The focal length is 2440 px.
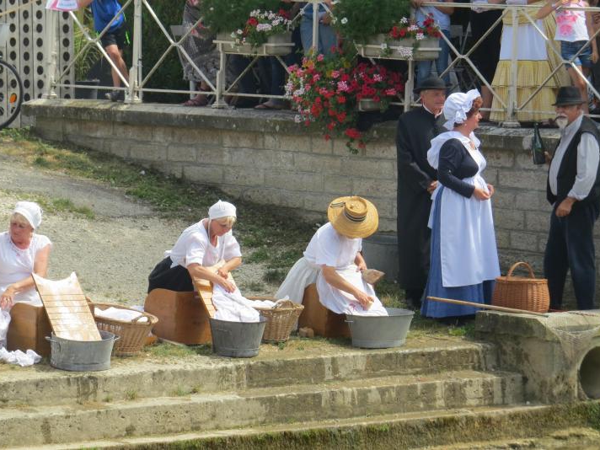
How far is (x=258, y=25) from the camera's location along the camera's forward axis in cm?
2233

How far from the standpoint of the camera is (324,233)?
650 inches

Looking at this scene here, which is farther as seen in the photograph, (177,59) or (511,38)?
(177,59)

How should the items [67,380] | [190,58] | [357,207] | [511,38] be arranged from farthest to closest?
[190,58] > [511,38] > [357,207] > [67,380]

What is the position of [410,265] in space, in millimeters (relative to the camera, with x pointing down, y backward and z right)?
(305, -18552, 843)

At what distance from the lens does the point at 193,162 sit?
24004mm

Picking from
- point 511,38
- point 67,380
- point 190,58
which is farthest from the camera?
point 190,58

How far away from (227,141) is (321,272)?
22.8 ft

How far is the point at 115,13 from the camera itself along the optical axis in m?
25.1

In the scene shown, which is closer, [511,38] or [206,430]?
[206,430]

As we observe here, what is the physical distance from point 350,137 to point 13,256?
6946 millimetres

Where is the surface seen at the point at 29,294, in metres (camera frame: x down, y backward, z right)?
(0.43, -15.00, -1.66)

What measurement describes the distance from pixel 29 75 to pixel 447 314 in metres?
10.2

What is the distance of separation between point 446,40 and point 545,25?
883 millimetres

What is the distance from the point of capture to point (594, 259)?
60.1ft

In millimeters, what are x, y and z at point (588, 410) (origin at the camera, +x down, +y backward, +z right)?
(1284, -16852, 1995)

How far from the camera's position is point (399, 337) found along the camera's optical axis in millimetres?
16391

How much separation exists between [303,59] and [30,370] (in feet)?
27.1

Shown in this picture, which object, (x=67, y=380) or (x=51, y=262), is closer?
(x=67, y=380)

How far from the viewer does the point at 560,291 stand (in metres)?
18.7

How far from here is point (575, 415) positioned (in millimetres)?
16729

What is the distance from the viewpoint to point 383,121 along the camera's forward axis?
70.4 feet

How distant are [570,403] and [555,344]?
451 mm
